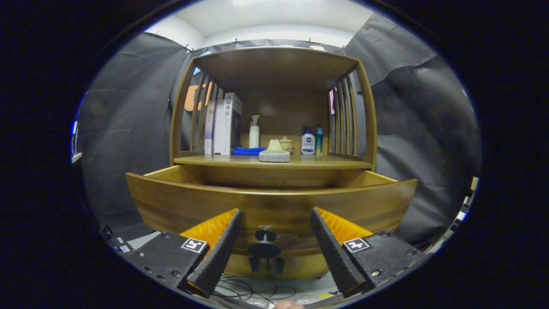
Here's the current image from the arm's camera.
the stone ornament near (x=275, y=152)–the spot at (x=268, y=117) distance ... 37.0 cm
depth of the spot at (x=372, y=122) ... 28.5 cm
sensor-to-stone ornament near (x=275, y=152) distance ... 30.5 cm
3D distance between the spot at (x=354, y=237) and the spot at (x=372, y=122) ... 32.8 cm
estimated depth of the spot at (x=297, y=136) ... 62.3 cm
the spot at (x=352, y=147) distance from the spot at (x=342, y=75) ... 32.0 cm
